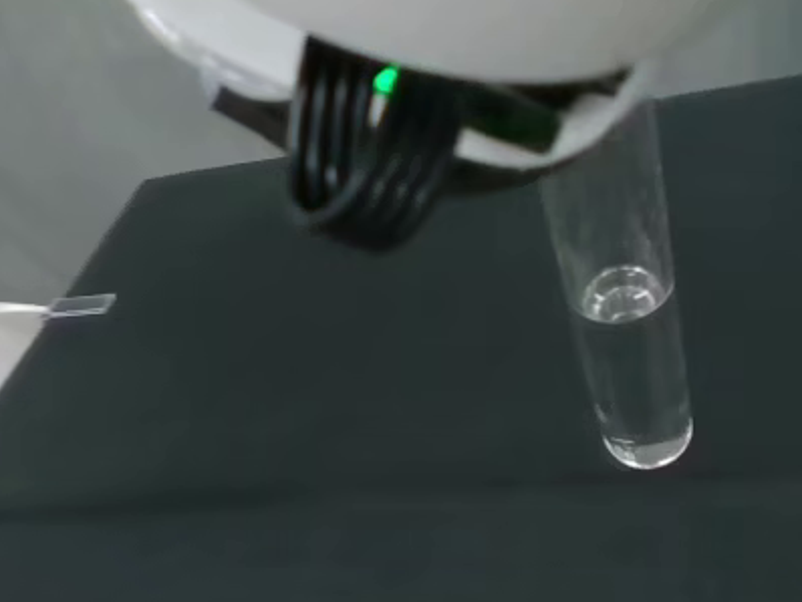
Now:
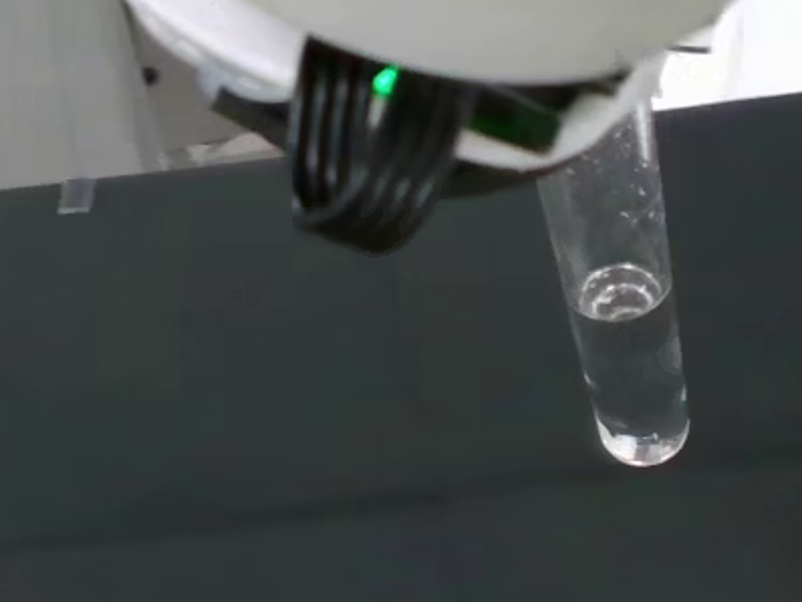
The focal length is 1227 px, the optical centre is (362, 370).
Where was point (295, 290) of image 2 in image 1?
out of view
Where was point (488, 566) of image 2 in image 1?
out of view
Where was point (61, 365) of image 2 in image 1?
out of view
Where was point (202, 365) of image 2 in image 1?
out of view
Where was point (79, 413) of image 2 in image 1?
out of view
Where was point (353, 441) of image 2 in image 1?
out of view
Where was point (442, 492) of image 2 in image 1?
out of view
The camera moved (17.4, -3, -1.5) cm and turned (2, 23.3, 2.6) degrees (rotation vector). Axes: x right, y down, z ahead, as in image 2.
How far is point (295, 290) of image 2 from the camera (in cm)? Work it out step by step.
Same point in image 1: out of view, so can't triangulate
Depth ≈ 69.7 cm
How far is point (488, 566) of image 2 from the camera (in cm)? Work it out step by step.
Same point in image 1: out of view, so can't triangulate
Depth ≈ 53.1 cm
